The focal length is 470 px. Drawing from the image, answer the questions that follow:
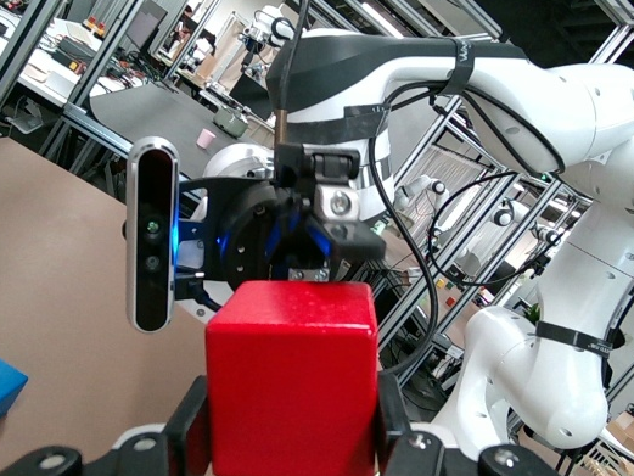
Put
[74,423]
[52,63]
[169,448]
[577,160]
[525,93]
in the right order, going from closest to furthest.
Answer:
[169,448]
[525,93]
[577,160]
[74,423]
[52,63]

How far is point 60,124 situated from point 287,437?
222.4cm

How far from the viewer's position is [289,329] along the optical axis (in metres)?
0.136

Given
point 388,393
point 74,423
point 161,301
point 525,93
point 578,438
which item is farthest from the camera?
point 578,438

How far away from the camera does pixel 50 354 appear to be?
660 mm

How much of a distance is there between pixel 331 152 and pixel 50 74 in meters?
2.220

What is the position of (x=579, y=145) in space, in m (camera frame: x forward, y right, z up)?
(0.477, 0.272, 0.096)

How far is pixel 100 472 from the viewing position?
0.113 meters

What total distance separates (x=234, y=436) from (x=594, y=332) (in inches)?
24.49

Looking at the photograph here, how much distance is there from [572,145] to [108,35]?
1.723 metres

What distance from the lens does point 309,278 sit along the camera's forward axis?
259 millimetres

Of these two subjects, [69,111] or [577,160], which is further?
[69,111]

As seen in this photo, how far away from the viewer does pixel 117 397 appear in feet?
2.196

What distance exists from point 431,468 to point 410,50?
363 mm

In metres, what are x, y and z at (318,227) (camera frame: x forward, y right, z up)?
(0.216, 0.001, 0.005)

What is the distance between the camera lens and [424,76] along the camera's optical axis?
40.6 cm

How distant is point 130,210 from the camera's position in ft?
0.815

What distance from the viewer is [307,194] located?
0.235 meters

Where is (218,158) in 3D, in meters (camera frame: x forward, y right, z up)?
(0.462, -0.096, 0.078)

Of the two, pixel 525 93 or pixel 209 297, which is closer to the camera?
pixel 209 297

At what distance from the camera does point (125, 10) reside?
5.401ft

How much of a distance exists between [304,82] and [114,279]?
2.331 feet

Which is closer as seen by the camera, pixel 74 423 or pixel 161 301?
pixel 161 301
